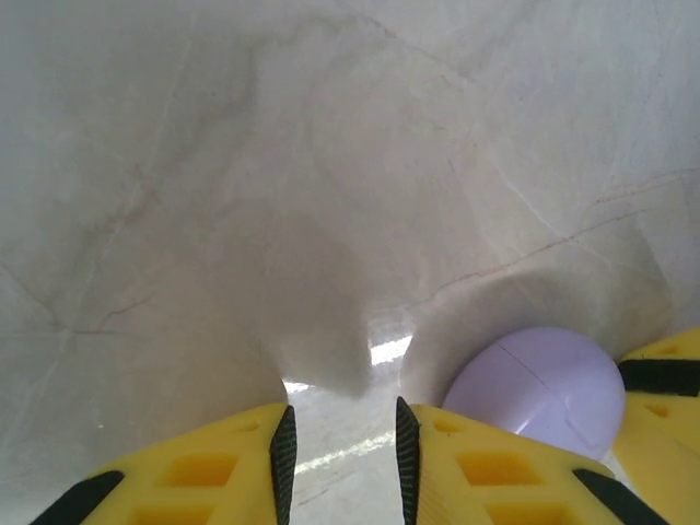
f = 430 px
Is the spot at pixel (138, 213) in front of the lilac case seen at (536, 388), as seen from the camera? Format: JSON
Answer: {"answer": true}
